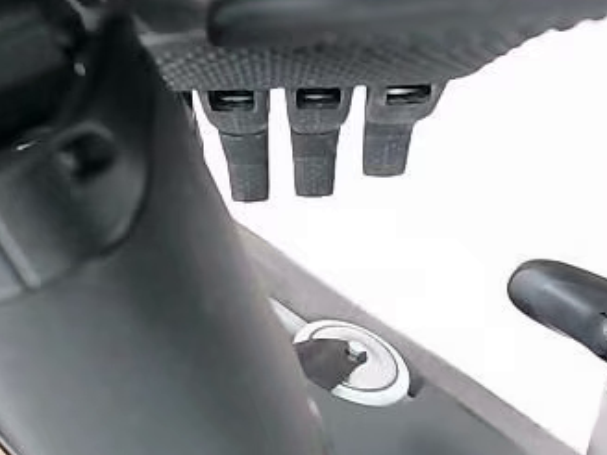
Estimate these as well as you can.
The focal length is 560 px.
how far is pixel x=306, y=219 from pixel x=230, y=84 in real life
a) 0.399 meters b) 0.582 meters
b
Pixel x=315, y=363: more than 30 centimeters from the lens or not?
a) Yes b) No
a
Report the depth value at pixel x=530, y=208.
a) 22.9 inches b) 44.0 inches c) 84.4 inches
a
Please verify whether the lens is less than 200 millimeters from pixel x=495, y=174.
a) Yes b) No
b
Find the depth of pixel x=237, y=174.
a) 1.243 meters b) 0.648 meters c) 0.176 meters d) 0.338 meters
c
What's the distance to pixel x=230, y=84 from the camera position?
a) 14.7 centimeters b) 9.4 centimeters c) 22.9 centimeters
b
